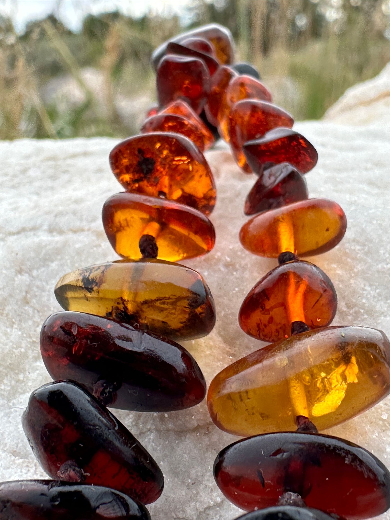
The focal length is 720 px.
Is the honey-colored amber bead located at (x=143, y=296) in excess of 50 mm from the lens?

yes

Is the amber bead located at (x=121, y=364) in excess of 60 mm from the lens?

yes

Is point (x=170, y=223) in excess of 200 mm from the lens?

no

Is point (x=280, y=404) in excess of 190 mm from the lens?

no

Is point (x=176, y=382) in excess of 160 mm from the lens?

no

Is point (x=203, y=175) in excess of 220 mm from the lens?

no

